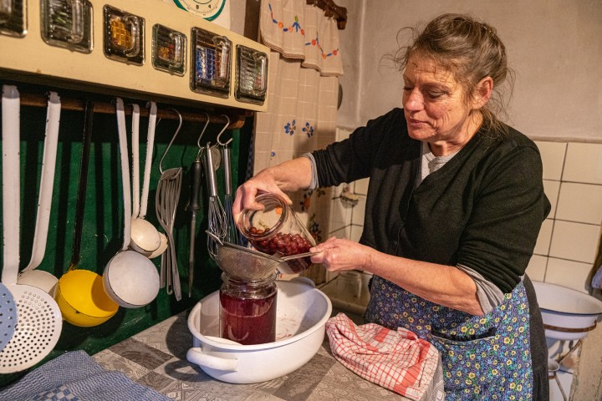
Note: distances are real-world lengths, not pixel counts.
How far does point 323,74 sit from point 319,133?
24 centimetres

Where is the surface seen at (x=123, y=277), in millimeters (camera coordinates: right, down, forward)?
(-352, 153, 778)

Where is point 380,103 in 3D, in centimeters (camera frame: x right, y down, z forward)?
(41, -51, 204)

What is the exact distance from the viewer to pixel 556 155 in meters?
1.68

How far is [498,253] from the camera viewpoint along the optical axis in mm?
755

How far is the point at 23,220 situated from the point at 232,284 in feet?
1.34

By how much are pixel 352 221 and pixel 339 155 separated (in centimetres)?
106

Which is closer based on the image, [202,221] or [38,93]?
[38,93]

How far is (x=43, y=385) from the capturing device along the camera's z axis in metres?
0.71

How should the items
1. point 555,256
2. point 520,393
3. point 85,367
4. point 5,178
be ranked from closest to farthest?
1. point 5,178
2. point 85,367
3. point 520,393
4. point 555,256

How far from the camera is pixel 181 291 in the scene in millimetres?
1059

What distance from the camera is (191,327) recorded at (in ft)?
2.44

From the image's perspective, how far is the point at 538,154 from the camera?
0.84 metres

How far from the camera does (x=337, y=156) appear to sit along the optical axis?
114 centimetres

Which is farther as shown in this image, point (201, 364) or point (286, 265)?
point (286, 265)

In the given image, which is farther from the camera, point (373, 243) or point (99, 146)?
point (373, 243)

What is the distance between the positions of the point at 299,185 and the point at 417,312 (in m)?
0.46

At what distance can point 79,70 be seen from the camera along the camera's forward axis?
0.58 metres

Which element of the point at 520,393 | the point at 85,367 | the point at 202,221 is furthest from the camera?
the point at 202,221

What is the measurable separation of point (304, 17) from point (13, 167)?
1.12m

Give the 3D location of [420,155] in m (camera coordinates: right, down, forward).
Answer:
(0.29, -0.11, 0.96)

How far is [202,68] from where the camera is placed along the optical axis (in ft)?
2.60

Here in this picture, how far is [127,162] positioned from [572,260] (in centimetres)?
179
